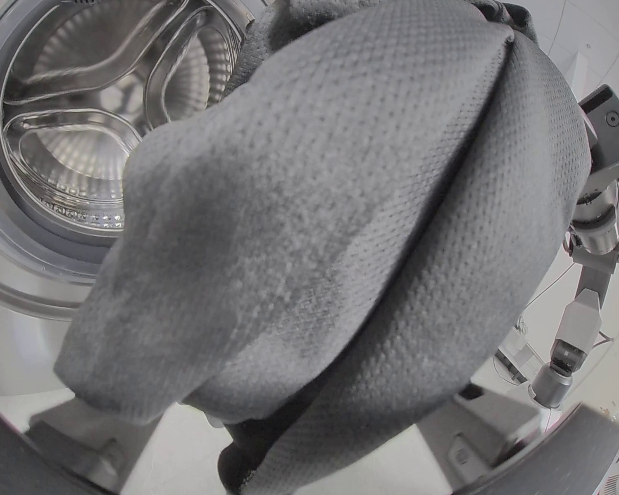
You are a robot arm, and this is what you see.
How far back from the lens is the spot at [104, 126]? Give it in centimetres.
25.7 cm
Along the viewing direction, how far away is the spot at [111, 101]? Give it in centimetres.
23.9 cm
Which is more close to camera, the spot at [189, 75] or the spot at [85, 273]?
the spot at [85, 273]
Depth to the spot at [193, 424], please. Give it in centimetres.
32.9 cm
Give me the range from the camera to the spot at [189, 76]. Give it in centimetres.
31.5 cm
